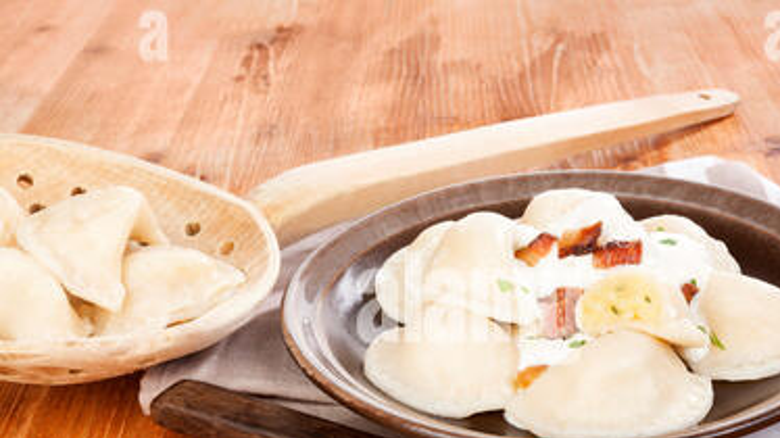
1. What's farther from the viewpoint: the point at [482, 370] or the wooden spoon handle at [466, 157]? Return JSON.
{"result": "wooden spoon handle at [466, 157]"}
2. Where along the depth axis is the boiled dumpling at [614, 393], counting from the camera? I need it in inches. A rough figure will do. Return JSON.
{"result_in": 20}
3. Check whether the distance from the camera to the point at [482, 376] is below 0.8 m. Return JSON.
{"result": true}
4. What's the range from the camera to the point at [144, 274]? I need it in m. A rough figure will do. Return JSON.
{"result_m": 0.56}
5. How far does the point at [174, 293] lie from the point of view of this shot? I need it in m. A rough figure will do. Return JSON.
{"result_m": 0.56}
